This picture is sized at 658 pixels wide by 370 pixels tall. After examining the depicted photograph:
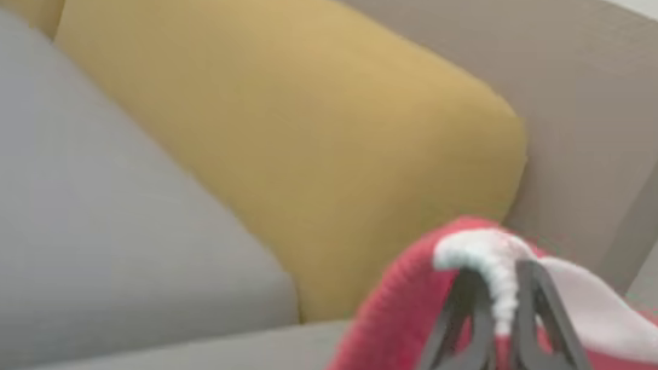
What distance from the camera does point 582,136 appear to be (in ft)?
2.94

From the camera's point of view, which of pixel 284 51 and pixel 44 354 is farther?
pixel 284 51

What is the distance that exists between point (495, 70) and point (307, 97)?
1.104 feet

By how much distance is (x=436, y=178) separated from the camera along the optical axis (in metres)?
0.86

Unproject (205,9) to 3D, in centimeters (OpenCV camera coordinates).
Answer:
(-19.8, -29.4, 111.3)

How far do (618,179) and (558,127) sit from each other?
0.13m

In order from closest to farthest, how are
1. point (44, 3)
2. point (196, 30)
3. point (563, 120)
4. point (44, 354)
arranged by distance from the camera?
point (44, 354)
point (563, 120)
point (196, 30)
point (44, 3)

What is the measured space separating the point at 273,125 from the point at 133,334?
37.6 centimetres

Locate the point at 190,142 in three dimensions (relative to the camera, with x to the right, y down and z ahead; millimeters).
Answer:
(-221, -69, 1097)

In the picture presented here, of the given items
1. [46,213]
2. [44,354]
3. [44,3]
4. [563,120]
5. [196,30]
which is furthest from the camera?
[44,3]

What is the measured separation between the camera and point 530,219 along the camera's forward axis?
95.4 centimetres

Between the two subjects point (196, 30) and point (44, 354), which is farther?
point (196, 30)

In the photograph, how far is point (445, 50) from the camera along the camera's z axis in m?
1.09

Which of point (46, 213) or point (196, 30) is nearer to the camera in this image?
point (46, 213)

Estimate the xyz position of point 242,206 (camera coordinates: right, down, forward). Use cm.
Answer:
(-12.8, 3.5, 99.3)

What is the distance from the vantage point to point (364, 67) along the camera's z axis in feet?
2.92

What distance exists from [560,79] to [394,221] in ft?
1.20

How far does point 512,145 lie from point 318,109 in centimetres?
29.9

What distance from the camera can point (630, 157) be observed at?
842 mm

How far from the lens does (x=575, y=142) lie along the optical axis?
0.90m

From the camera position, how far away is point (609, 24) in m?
0.87

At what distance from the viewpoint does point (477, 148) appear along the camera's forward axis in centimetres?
87.1

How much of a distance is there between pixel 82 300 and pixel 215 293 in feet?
0.49
